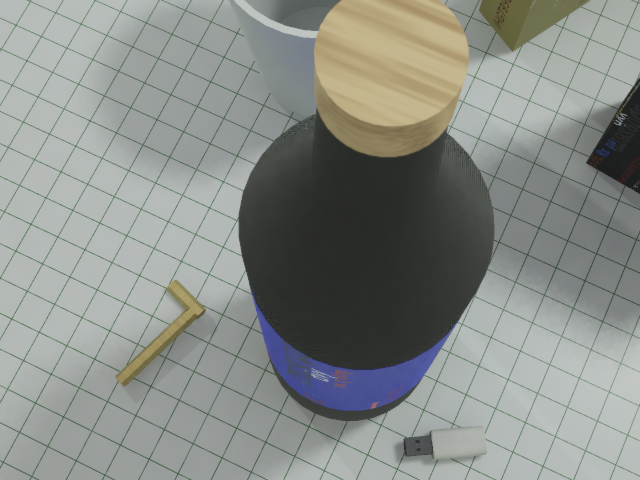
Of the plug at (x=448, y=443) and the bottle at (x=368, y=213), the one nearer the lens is the bottle.
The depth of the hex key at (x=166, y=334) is 19.4 inches.
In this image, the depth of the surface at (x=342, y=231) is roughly 10.6 inches.
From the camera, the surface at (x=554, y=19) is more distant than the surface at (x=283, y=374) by 3.8 inches.
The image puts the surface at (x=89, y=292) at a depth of 19.9 inches.
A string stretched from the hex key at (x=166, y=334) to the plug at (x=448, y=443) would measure 5.4 inches.
